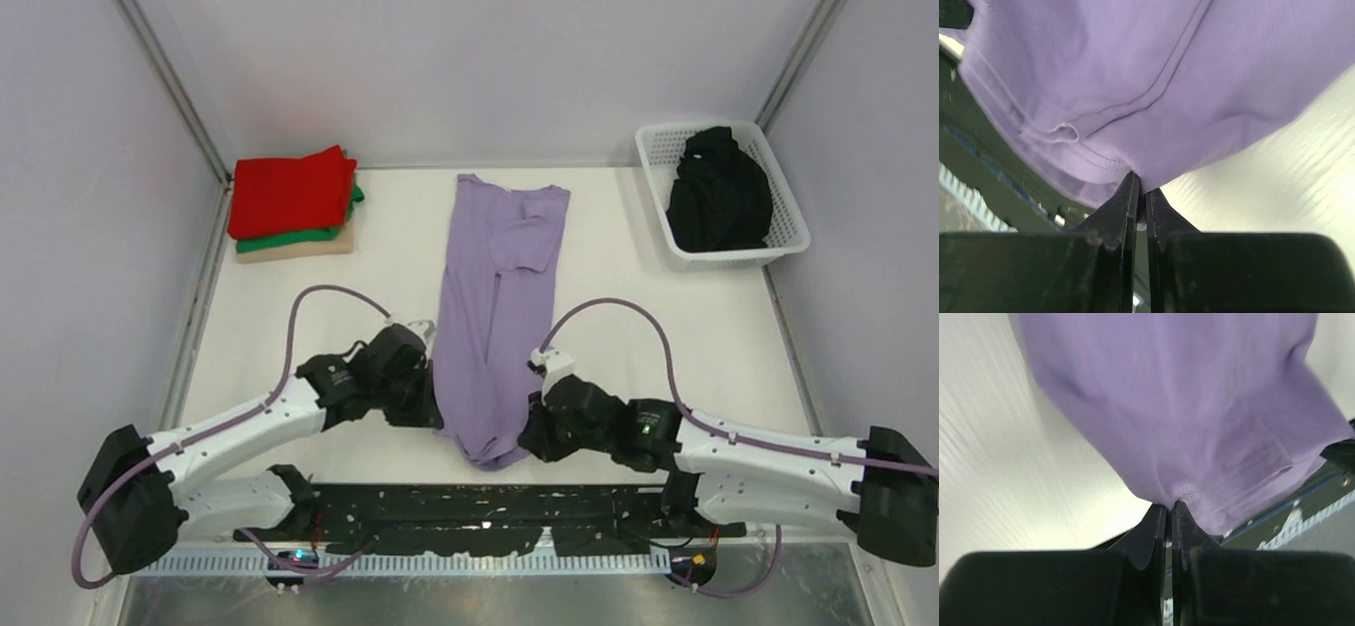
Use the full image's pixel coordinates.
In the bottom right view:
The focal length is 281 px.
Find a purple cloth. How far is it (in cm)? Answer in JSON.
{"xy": [1189, 411], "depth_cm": 20.2}
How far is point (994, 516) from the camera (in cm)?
18.1
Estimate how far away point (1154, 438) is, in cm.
19.4
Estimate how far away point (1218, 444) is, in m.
0.211
